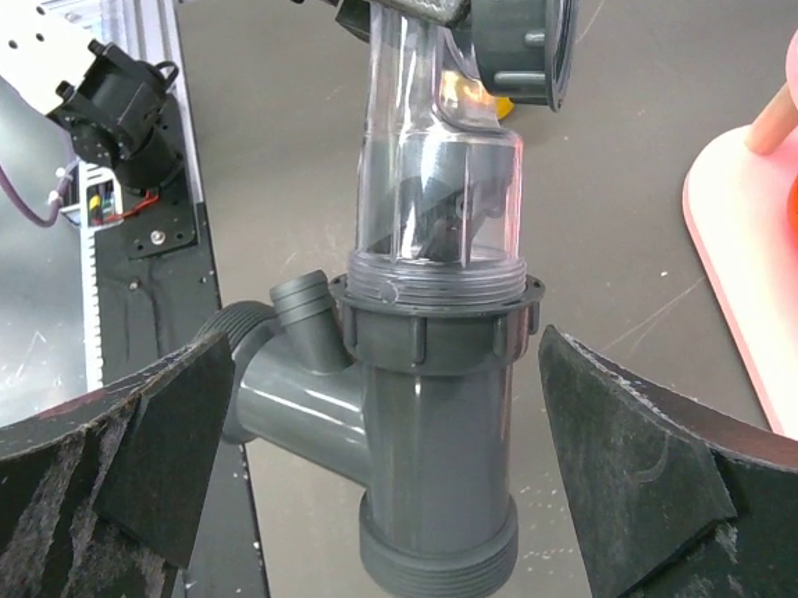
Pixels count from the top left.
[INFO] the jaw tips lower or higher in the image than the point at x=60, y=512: higher
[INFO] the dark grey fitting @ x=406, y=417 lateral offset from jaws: right 5 mm
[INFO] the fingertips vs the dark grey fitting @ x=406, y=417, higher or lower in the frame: higher
